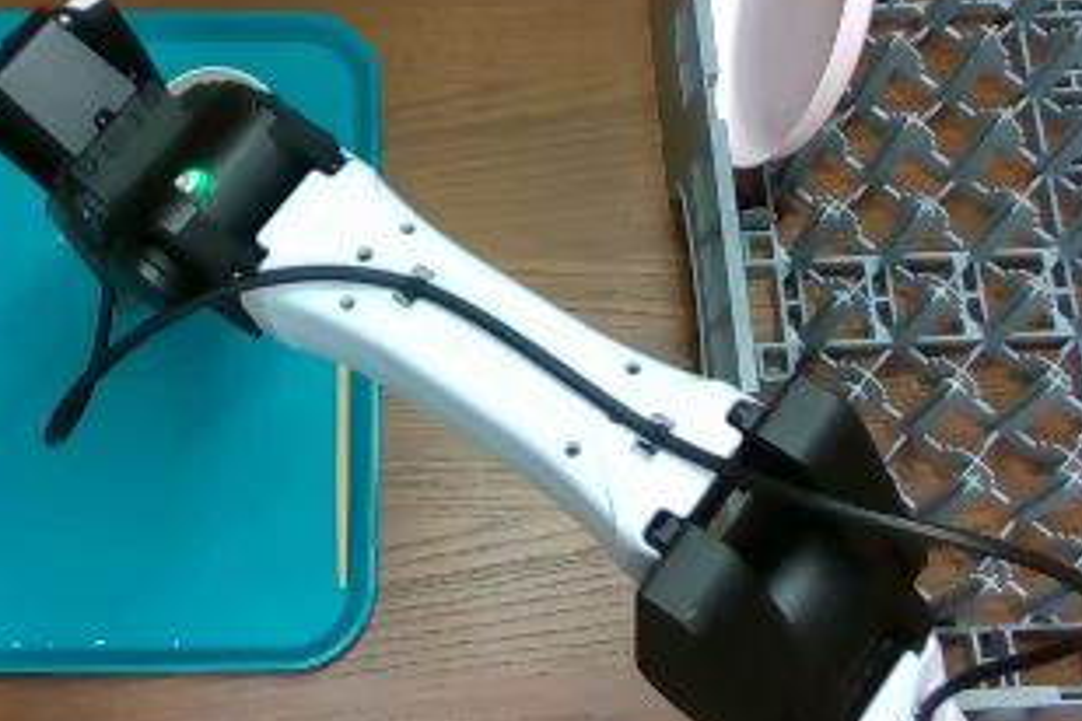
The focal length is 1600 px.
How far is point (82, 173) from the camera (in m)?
0.611
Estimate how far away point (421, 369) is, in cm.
53.4
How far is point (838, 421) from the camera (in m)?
0.497
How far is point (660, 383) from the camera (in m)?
0.515
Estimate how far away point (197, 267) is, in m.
0.574
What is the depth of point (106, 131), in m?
0.615
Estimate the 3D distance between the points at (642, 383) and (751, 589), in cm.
7.4
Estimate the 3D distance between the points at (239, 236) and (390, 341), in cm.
6.7
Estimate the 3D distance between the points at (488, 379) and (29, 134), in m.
0.222
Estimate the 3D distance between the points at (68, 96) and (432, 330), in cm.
18.0
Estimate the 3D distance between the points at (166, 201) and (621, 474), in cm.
18.8
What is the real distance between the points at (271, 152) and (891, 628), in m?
0.275
